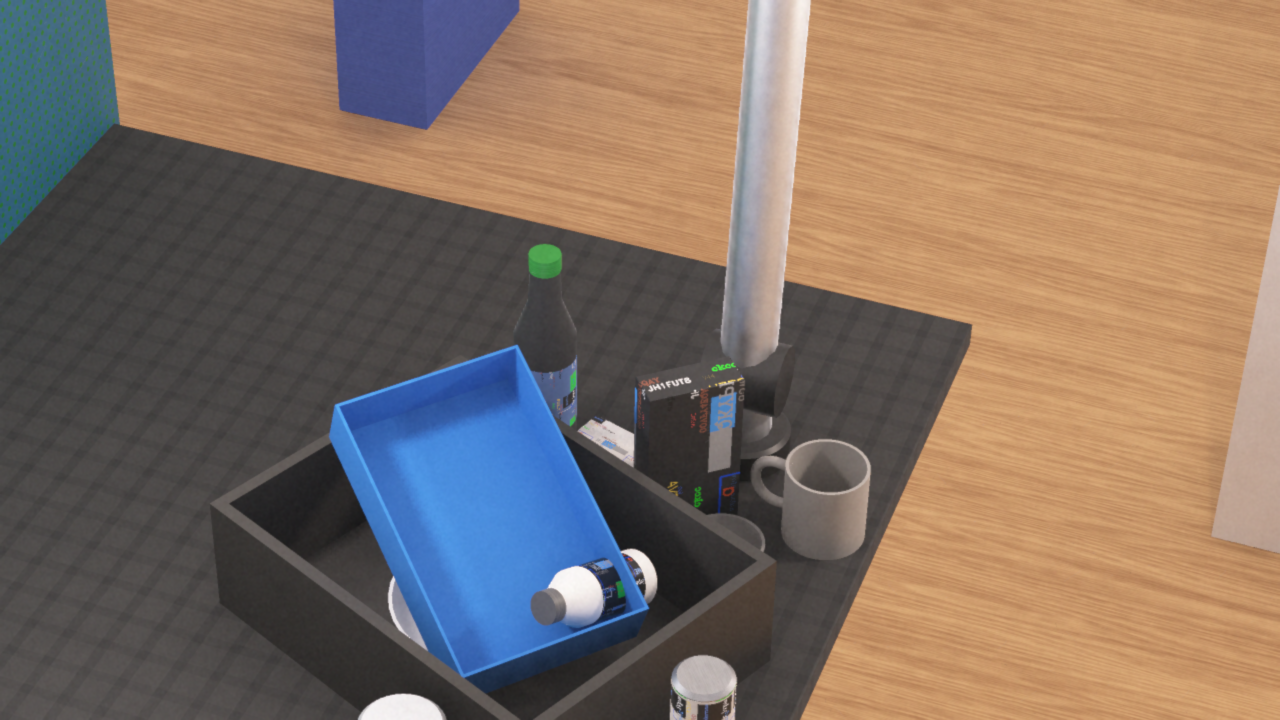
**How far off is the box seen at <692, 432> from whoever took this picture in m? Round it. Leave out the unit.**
2.6

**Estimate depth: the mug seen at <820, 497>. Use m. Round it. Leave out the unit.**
2.6

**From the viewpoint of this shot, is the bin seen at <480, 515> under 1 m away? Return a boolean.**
False

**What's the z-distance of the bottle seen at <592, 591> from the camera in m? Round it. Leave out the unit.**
2.4

